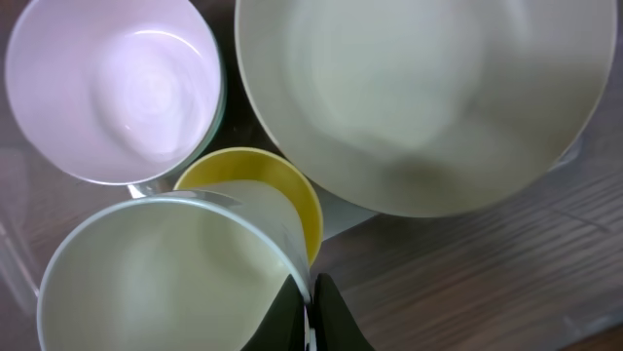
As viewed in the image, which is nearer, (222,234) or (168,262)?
(168,262)

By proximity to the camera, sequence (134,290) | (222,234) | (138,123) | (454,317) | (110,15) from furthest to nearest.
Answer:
(454,317)
(138,123)
(110,15)
(222,234)
(134,290)

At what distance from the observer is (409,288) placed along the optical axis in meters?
0.252

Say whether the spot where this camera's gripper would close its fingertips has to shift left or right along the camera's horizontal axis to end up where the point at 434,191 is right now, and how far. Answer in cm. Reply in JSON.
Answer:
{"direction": "right", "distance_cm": 7.4}

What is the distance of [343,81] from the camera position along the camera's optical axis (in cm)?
21.4

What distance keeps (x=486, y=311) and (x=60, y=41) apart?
35.3 centimetres

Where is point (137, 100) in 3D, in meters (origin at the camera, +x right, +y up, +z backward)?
(-0.121, 0.052, -0.219)

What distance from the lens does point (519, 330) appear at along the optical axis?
25.5 cm

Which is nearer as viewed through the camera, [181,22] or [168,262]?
[168,262]

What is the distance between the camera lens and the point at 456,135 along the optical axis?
0.213 m

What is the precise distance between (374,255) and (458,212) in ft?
0.318

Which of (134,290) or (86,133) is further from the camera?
(86,133)

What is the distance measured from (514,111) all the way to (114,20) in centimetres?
25.9

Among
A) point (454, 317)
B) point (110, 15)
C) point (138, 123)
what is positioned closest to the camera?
point (110, 15)

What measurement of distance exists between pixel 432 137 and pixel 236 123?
0.143 metres

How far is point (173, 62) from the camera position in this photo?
217 mm

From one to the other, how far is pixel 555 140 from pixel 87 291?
229mm

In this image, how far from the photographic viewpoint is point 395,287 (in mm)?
252

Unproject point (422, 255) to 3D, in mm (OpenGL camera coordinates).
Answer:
(88, -63, -251)

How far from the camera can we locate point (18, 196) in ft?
0.816

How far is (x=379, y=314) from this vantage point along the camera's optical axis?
254 millimetres

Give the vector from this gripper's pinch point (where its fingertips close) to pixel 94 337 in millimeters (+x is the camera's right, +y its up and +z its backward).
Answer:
(-70, -19, -7)

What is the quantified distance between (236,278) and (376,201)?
8.4cm

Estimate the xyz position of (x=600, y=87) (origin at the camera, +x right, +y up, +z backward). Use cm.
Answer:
(15.5, 4.8, -16.8)

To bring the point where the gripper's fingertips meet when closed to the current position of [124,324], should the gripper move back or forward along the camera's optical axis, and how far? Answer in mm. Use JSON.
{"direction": "forward", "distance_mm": 18}

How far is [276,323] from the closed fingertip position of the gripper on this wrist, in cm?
3.2

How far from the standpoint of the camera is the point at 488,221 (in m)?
0.250
